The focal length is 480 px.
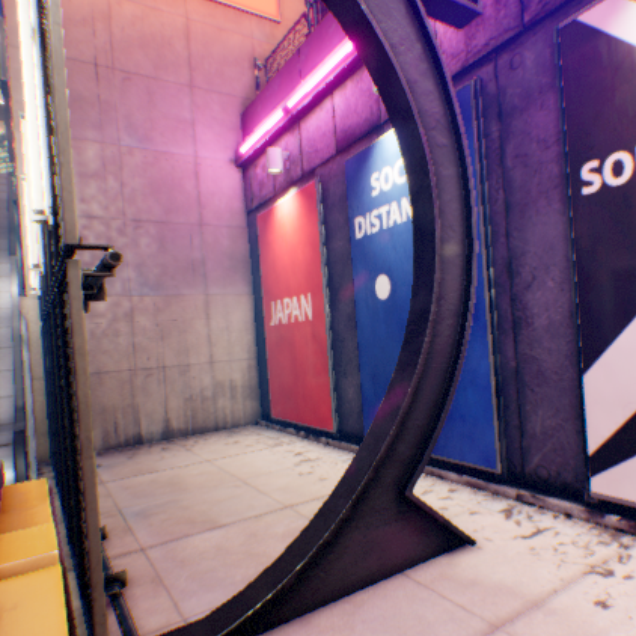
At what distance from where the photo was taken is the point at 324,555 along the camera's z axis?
3383 millimetres

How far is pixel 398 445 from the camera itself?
3.76 m

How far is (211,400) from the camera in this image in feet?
35.3

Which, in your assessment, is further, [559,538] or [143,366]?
[143,366]

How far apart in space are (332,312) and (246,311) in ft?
11.4

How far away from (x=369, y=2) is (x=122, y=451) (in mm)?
8591

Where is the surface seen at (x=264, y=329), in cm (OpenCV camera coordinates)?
(-113, 27, 1091)

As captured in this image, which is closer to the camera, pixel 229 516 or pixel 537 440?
pixel 537 440

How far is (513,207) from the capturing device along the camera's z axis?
196 inches

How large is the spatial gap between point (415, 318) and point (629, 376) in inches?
74.0

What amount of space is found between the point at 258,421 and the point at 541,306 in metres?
7.76

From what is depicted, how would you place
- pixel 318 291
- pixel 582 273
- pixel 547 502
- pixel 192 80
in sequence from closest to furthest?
pixel 582 273 < pixel 547 502 < pixel 318 291 < pixel 192 80

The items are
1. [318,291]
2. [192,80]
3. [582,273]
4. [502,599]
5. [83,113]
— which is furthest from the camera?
[192,80]

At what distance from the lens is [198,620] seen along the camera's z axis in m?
3.13

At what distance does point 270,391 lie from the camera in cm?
1043

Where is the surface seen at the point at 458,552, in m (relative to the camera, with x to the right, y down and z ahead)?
(1.20, 1.98, 3.89)

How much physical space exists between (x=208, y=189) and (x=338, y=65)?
15.1 feet

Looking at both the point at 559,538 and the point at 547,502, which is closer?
the point at 559,538

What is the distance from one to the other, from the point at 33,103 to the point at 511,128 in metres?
4.30

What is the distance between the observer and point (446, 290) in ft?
13.5

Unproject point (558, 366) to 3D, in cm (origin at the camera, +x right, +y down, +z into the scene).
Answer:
(240, 49, 454)

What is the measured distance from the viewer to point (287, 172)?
31.2 ft

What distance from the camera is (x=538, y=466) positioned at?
15.6 feet
